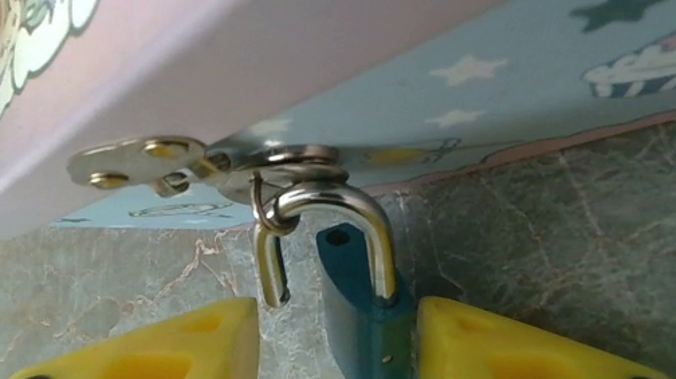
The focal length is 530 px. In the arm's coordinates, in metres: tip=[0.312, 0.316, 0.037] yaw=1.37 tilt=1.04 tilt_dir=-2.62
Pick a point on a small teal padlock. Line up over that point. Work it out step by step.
Small teal padlock: at (369, 326)
Spot straight below the gripper: (340, 321)
Error right in the picture ≈ 0.006 m
Error up in the picture ≈ -0.001 m
Picture right, in the arm's axes = (cos(yaw), sin(yaw)) = (cos(1.37), sin(1.37)) = (0.199, 0.980)
Picture up, in the arm's axes = (-sin(yaw), cos(yaw)) = (-0.980, 0.199)
Move = error right × picture right + error up × picture up = 0.006 × (0.199, 0.980) + (-0.001) × (-0.980, 0.199) = (0.002, 0.006) m
Target = tip + move = (0.312, 0.316) + (0.002, 0.006) = (0.314, 0.322) m
Distance to move = √(0.002² + 0.006²) = 0.006 m
Lined up to begin with (within 0.02 m)? 0.006 < 0.02, so yes
